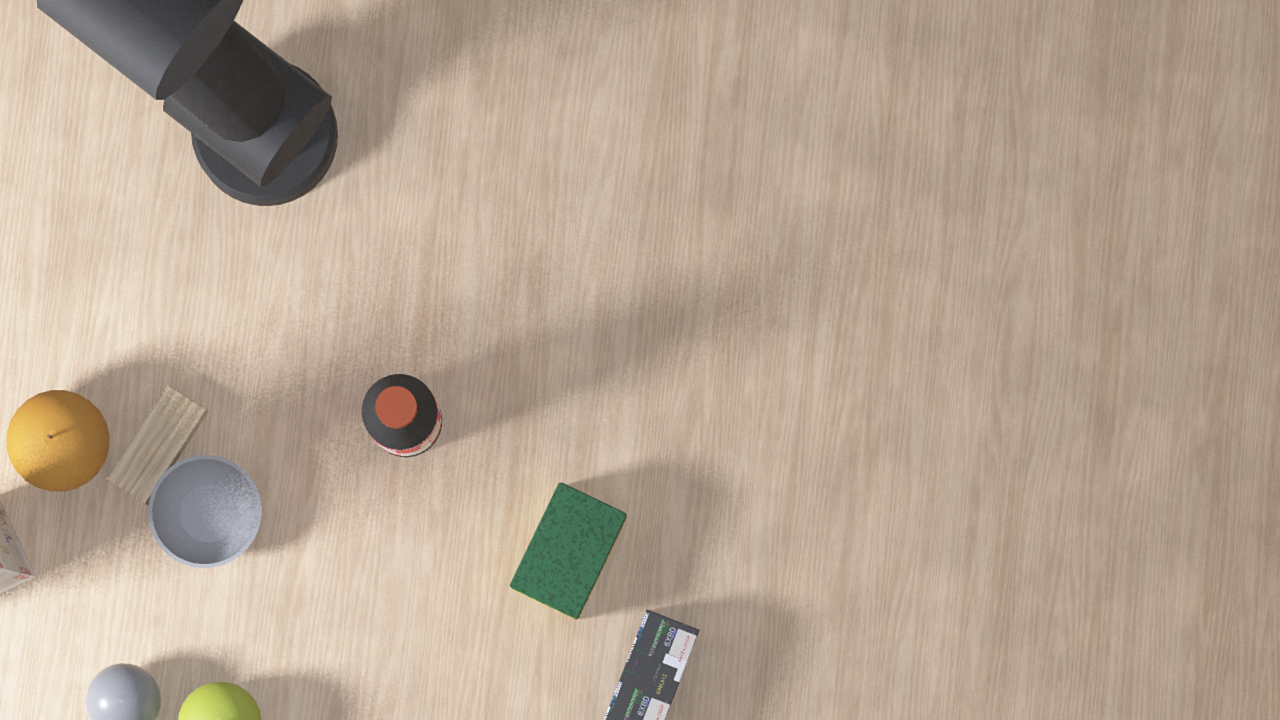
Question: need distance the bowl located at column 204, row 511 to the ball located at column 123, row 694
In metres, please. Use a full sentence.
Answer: The actual distance between the bowl located at column 204, row 511 and the ball located at column 123, row 694 is close to 0.16 m.

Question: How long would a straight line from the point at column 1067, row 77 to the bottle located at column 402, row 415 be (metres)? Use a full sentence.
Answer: The 3D distance between the point at column 1067, row 77 and the bottle located at column 402, row 415 comes to 0.59 m.

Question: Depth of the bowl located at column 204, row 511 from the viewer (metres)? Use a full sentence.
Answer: The bowl located at column 204, row 511 has a depth from the camera of 2.73 m.

